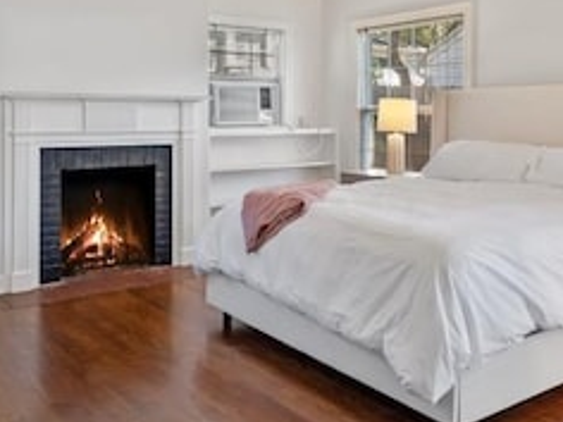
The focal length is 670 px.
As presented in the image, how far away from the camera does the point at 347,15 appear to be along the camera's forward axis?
20.7 feet

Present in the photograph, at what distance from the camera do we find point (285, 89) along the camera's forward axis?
257 inches

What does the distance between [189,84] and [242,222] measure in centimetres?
230

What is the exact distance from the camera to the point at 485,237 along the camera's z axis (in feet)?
8.42

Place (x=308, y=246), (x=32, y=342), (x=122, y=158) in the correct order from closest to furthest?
(x=308, y=246) → (x=32, y=342) → (x=122, y=158)

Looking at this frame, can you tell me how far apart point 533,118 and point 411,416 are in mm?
2533

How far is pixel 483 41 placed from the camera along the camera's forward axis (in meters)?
4.98

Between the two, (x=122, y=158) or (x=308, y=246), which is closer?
(x=308, y=246)

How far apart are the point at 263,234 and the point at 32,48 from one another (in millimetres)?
2518

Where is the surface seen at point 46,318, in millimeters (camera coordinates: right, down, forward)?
(-1356, 603, 4264)

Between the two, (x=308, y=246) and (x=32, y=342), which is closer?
(x=308, y=246)

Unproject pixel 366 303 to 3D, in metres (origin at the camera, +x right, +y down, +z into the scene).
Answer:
(0.35, 0.36, 2.70)

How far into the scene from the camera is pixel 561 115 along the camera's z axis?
4.26 meters

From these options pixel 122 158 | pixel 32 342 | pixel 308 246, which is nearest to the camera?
pixel 308 246

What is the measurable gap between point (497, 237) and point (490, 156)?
190cm

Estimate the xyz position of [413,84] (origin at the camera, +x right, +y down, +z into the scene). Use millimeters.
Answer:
(1187, -1132, 5783)

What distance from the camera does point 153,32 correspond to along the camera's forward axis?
5.29m

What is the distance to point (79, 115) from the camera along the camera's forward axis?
16.5ft

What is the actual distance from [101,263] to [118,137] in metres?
1.05

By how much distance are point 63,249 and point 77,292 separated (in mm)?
606

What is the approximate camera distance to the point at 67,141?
4979mm

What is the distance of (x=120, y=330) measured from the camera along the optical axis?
157 inches
